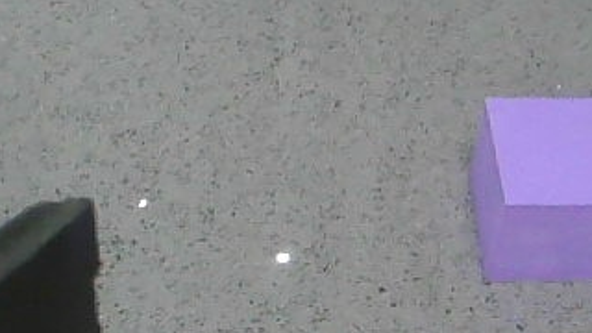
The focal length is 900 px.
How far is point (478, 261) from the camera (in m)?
0.430
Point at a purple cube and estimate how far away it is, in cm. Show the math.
Position in the image: (557, 197)
Endpoints: (557, 98), (557, 280)
Apparent span = 280 - 98 = 182 px
Actual span: about 8.3 cm
Distance = focal length * actual span / apparent span = 900 * 8.3 / 182 = 41.0 cm
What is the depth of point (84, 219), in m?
0.099
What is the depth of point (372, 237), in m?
0.436
